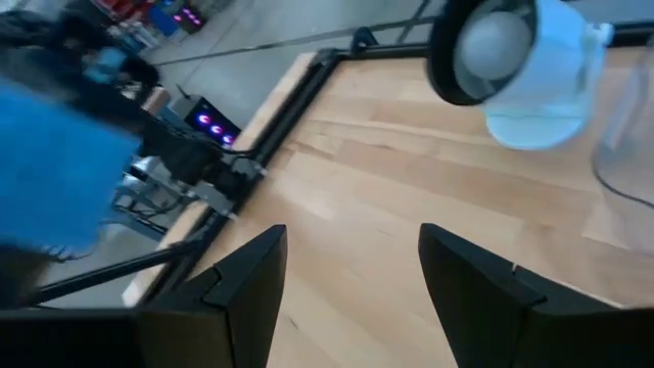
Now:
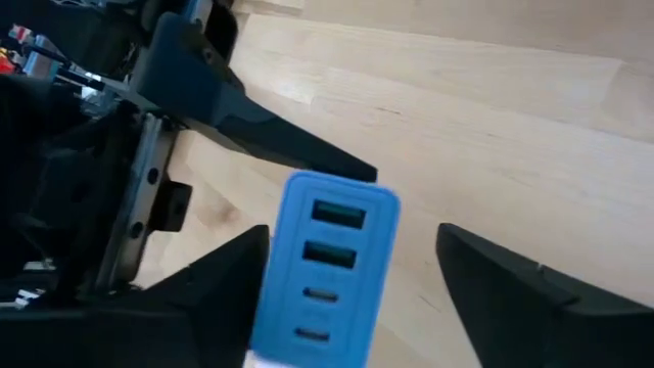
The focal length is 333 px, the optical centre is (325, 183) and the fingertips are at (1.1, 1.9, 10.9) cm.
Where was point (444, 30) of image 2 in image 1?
[422, 184]
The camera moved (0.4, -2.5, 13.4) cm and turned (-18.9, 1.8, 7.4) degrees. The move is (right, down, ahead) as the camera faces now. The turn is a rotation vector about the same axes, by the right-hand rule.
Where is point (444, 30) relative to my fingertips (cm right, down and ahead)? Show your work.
In image 1: (422, 184)
Lens distortion: small
With the camera's turn undone = (422, 184) rotated by (18.9, -1.8, -7.4) degrees = (408, 58)
Disparity in x = 408 − 444 = -36 px
Pixels from centre = 408 − 325 = 83 px
Depth = (focal length × move right − pixels from centre × move ahead) ÷ disparity = (333 × 0.4 − 83 × 13.4) ÷ (-36) = (133.2 − 1112.2) ÷ (-36) = -979 ÷ (-36) = 27.2 cm
Right of the camera ≈ 9.8 cm
Down from the camera ≈ -12.6 cm
Offset = (right, down, depth) − fingertips = (9.8, -12.6, 27.2) − (1.1, 1.9, 10.9) = (8.7, -14.5, 16.3) cm
Between the fingers? no
